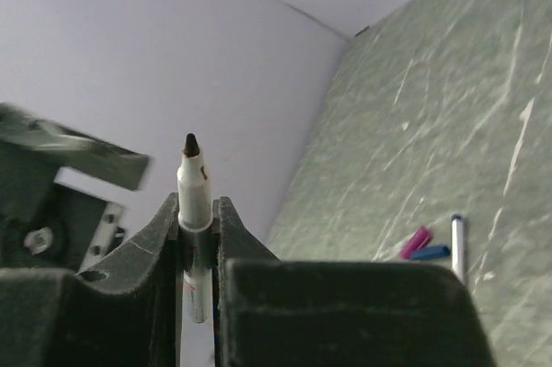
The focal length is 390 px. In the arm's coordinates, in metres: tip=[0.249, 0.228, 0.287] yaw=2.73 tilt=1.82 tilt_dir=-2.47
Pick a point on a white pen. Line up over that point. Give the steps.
White pen: at (194, 217)
Where the gripper would land: right of the picture
Offset right in the picture ≈ 0.012 m, ignoring height (the point only appears left of the landing spot because of the viewpoint)
Offset up in the picture ≈ -0.036 m
Picture right, in the arm's axes = (cos(yaw), sin(yaw)) = (cos(2.73), sin(2.73)) = (-0.916, 0.400)
Picture up, in the arm's axes = (-sin(yaw), cos(yaw)) = (-0.400, -0.916)
Move = offset right * picture right + offset up * picture up = 0.012 * (-0.916, 0.400) + (-0.036) * (-0.400, -0.916) = (0.003, 0.038) m
Target = tip + move = (0.249, 0.228) + (0.003, 0.038) = (0.252, 0.266) m
Length of the move = sqrt(0.003^2 + 0.038^2) = 0.038 m
Lined up to begin with (within 0.02 m)? 0.038 >= 0.02, so no
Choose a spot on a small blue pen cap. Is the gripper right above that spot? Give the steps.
Small blue pen cap: at (432, 253)
Where the gripper would land: right of the picture
Offset right in the picture ≈ -0.029 m
Offset up in the picture ≈ 0.207 m
Picture right, in the arm's axes = (cos(yaw), sin(yaw)) = (cos(2.73), sin(2.73)) = (-0.916, 0.400)
Picture up, in the arm's axes = (-sin(yaw), cos(yaw)) = (-0.400, -0.916)
Move = offset right * picture right + offset up * picture up = -0.029 * (-0.916, 0.400) + 0.207 * (-0.400, -0.916) = (-0.056, -0.201) m
Target = tip + move = (0.249, 0.228) + (-0.056, -0.201) = (0.193, 0.027) m
Length of the move = sqrt((-0.056)^2 + (-0.201)^2) = 0.209 m
Lined up (within 0.02 m)? 0.209 >= 0.02, so no
